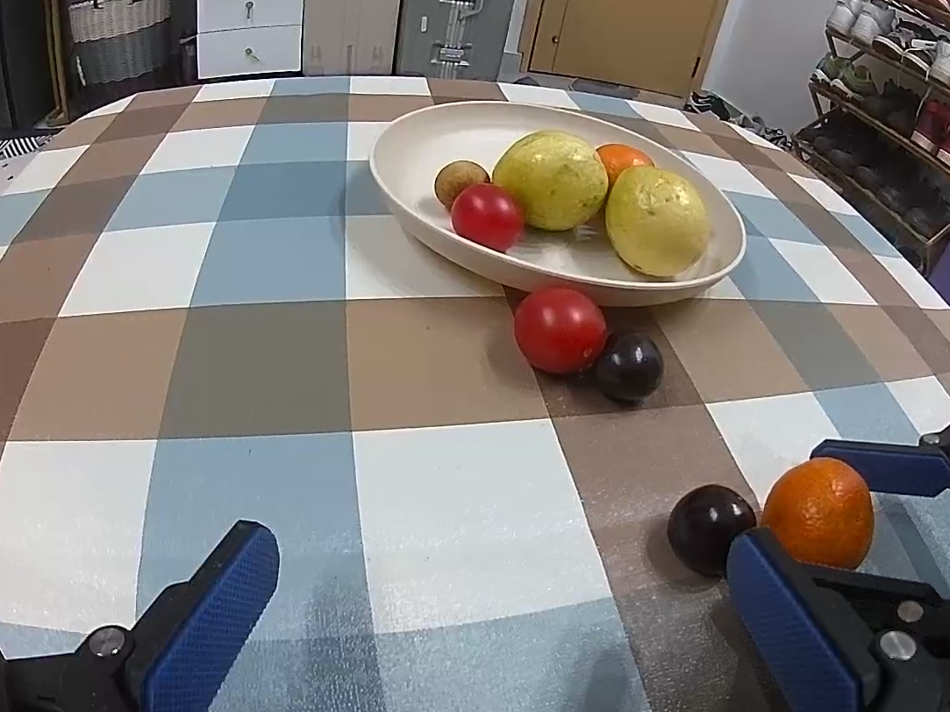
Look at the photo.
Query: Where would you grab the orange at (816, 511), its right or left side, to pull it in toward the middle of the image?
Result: Left
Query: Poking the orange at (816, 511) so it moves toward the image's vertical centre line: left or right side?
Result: Right
